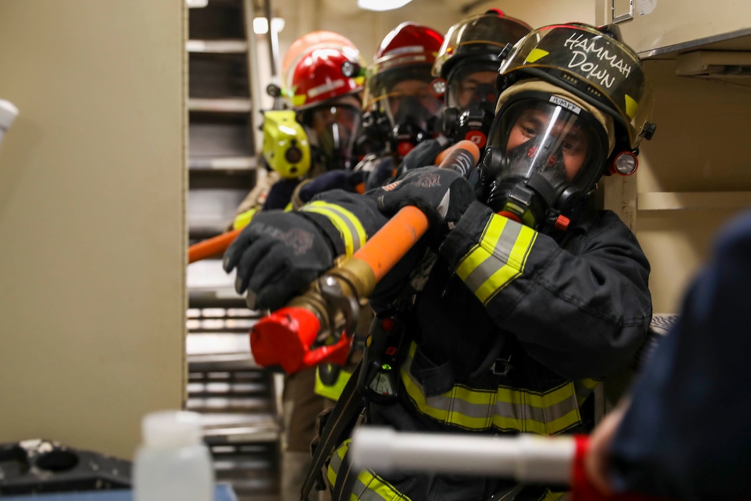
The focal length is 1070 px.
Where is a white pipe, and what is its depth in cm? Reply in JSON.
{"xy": [465, 453], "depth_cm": 119.0}
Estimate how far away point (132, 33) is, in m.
1.805
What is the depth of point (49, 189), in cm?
178.2
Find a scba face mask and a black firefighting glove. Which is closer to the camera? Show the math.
Scba face mask: pixel (541, 160), depth ≈ 198.8 cm
Black firefighting glove: pixel (278, 258), depth ≈ 152.3 cm
Compare the depths: 152.3 < 198.8
Closer: black firefighting glove
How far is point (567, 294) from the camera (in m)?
1.811
